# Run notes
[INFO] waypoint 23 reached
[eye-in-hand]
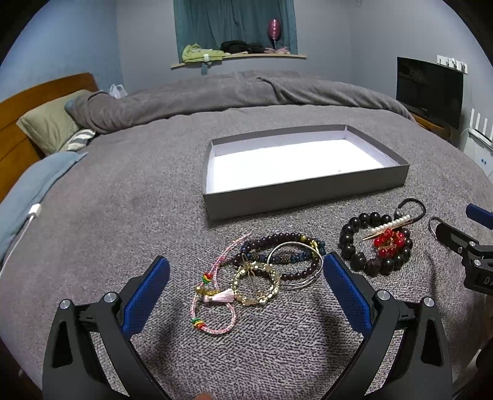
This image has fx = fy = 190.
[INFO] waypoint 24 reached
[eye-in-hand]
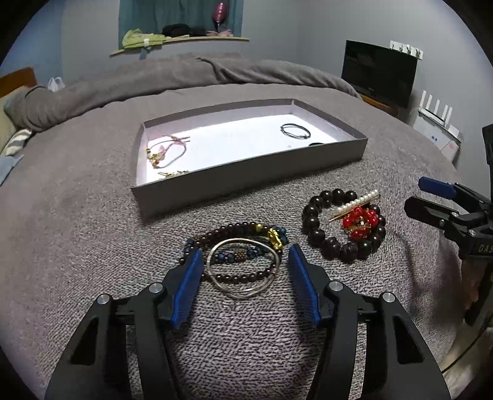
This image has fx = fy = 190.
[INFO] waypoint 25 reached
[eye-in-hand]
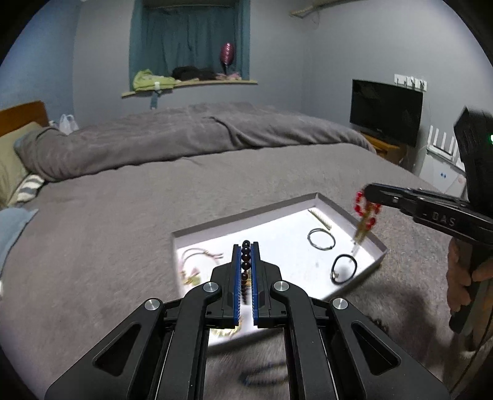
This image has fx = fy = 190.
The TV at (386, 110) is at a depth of 104.8 cm.
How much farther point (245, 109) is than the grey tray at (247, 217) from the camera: 81.9 cm.
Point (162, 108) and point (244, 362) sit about 132.5 cm from each other.
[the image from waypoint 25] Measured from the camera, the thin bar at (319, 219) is 34.4 cm away.
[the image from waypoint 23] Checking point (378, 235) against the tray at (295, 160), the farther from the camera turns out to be the tray at (295, 160).
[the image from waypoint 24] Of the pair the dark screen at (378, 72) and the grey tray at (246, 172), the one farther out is the dark screen.
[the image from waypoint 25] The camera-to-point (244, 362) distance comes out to 14.9 cm.
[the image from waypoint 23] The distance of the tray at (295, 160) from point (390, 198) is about 16.5 cm.
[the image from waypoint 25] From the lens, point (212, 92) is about 192.6 cm away.
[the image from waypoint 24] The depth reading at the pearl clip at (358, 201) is 15.6 cm.
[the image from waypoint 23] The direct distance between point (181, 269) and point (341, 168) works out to 26.5 cm.
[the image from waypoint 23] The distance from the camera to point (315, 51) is 167.7 cm.
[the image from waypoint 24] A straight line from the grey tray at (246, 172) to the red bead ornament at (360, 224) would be 11.1 cm long.
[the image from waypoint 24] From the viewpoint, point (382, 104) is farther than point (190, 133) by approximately 74.9 cm.
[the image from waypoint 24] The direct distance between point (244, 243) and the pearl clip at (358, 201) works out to 11.2 cm.
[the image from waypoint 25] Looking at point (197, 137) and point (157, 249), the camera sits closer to point (157, 249).
